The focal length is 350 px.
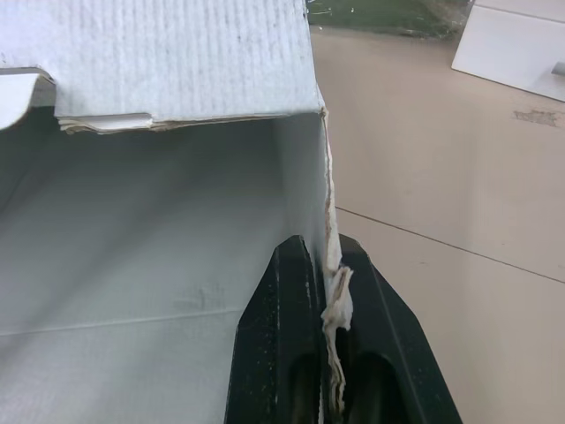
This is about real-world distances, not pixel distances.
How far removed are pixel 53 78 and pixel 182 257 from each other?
81 mm

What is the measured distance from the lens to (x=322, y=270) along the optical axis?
0.243 feet

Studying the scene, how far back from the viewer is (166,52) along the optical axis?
2.75 inches

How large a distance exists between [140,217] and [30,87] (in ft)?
0.298

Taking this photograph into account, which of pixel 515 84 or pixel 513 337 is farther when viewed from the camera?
pixel 515 84

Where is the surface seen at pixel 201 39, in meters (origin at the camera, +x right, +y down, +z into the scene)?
(-0.017, -0.036, 0.071)

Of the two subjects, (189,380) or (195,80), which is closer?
(195,80)

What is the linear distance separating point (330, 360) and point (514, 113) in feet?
0.889

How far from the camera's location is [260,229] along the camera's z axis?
14.1 centimetres

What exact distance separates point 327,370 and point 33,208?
6.10 inches

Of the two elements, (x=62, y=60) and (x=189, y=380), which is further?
(x=189, y=380)

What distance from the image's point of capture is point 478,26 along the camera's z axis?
0.255 metres

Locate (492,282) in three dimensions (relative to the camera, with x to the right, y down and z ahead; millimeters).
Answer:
(97, 30, 161)

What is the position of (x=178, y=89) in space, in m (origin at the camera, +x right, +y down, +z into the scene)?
(-0.020, -0.025, 0.068)

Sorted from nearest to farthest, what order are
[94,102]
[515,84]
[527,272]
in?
[94,102], [527,272], [515,84]

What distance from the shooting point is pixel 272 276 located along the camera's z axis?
0.072m

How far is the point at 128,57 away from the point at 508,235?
0.187m

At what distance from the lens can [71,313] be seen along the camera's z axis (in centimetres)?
12.5

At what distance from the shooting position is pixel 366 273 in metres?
0.071

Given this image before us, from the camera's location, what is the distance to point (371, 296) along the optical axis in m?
0.066

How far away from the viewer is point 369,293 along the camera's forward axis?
6.7 centimetres

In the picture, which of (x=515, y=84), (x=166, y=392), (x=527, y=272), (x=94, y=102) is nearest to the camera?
(x=94, y=102)

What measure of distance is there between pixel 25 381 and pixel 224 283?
0.069m
